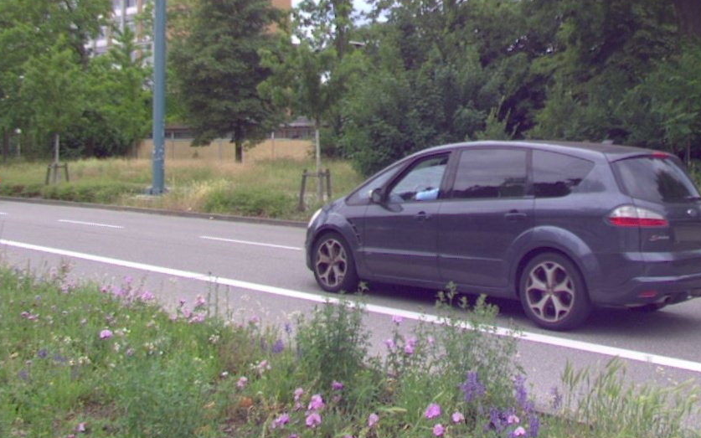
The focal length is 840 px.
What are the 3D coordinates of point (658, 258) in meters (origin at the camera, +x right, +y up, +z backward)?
(2.38, -0.30, -6.31)

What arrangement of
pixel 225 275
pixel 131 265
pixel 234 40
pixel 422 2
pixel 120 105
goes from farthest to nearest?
1. pixel 120 105
2. pixel 234 40
3. pixel 422 2
4. pixel 131 265
5. pixel 225 275

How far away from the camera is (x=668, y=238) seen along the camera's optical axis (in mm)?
6222

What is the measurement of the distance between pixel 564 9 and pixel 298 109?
282 inches

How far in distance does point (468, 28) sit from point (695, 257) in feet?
104

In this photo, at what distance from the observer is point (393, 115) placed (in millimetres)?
29316

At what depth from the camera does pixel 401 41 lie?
1291 inches

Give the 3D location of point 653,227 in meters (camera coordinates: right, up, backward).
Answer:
(2.37, -0.07, -6.36)

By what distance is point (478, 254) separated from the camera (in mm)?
7623

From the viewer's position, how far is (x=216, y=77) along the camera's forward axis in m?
39.7

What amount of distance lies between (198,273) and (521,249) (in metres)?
5.01

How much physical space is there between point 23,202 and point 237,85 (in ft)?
42.7

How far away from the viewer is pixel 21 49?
51.2 meters

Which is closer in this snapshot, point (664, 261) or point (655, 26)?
point (664, 261)

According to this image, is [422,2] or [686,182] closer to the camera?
[686,182]

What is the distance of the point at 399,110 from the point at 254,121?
1247 cm

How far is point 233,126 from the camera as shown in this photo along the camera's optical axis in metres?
40.9

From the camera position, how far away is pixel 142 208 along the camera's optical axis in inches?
955

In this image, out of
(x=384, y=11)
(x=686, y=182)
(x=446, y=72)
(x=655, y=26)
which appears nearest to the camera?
(x=686, y=182)

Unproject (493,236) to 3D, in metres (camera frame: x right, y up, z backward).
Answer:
(1.30, -0.16, -7.51)

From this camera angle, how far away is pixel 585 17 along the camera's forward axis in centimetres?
2022

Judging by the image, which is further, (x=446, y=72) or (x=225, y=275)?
(x=446, y=72)

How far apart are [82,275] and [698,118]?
14425 mm
